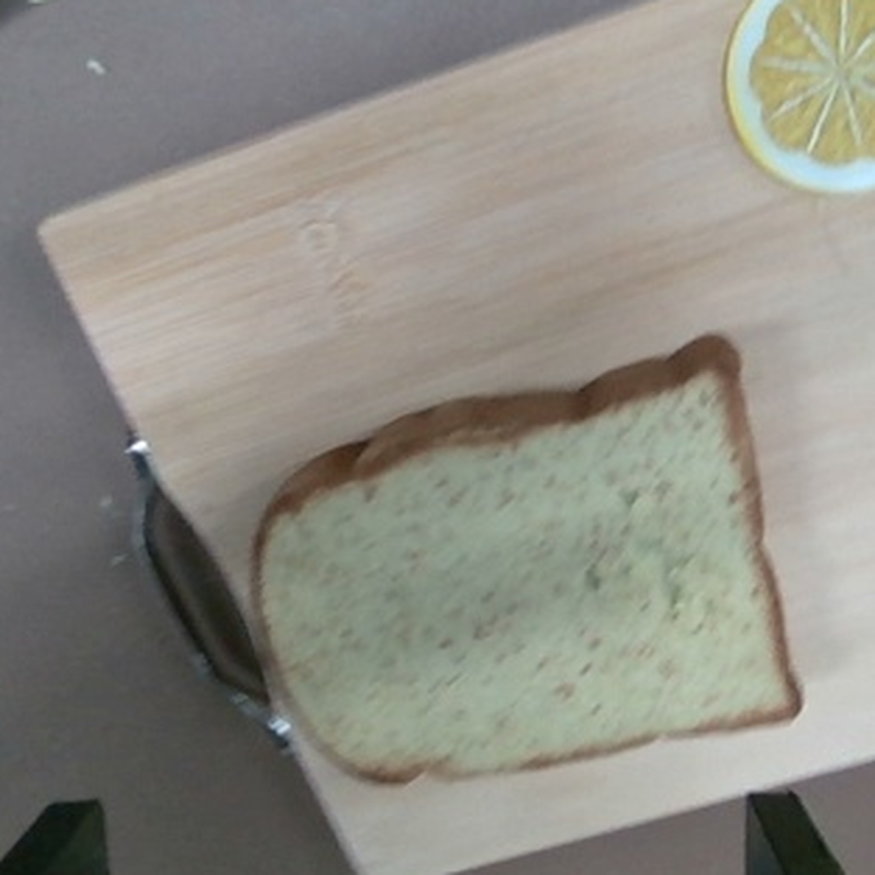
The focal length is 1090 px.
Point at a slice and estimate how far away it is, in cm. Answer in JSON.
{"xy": [510, 582], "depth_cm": 29.9}
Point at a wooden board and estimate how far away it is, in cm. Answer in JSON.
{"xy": [540, 216], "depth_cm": 27.8}
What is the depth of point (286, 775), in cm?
35.0
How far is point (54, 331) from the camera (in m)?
0.29
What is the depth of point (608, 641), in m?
0.31
